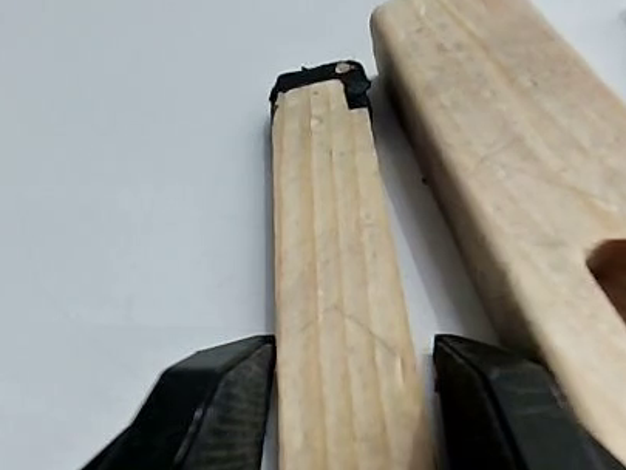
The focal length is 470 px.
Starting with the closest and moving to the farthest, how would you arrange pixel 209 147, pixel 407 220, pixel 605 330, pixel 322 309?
pixel 605 330
pixel 322 309
pixel 407 220
pixel 209 147

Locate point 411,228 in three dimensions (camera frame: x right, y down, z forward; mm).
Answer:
(27, -2, 125)

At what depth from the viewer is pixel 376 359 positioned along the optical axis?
84 mm

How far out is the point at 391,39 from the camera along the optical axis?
14.0 centimetres

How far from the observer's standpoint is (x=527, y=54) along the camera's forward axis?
0.12 meters

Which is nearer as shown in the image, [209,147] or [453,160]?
[453,160]

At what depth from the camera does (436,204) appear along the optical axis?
128mm

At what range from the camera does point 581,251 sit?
0.278ft

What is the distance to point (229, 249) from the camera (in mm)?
128

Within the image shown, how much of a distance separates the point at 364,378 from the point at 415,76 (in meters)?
0.08

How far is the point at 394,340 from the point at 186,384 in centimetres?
3.8

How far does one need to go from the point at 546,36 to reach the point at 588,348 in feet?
0.28

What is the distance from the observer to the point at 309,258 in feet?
0.34

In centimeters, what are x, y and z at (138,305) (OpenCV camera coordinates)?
(-4.4, 1.8, 12.2)

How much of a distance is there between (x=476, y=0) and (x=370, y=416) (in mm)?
119

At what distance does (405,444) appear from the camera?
0.239 feet

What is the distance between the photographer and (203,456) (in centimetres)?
6.2

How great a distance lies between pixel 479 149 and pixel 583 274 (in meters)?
0.04

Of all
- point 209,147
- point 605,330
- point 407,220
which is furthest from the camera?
point 209,147

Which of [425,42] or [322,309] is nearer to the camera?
[322,309]

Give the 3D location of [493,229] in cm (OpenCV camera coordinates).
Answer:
(3.6, -0.1, 9.3)

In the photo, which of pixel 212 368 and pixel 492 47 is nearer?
pixel 212 368

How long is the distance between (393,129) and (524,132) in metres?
0.05
